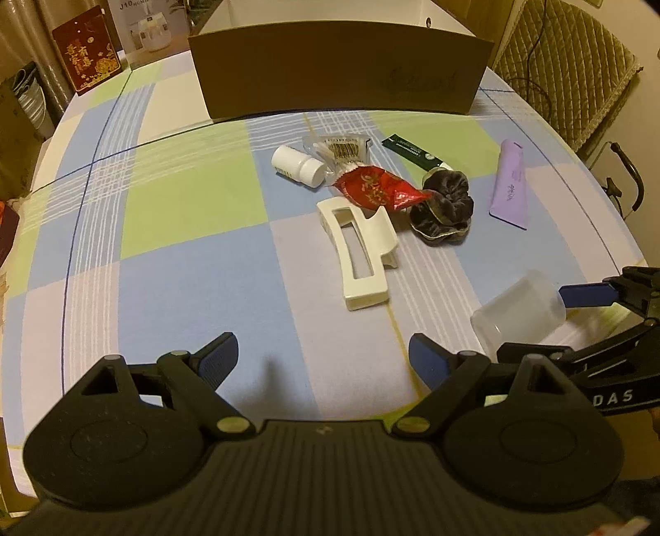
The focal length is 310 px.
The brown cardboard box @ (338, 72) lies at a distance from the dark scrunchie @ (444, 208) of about 19 centimeters.
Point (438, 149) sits 31 centimeters from the camera.
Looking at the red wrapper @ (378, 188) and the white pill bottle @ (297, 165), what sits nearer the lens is the red wrapper.
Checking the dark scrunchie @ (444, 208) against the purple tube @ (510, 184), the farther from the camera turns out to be the purple tube.
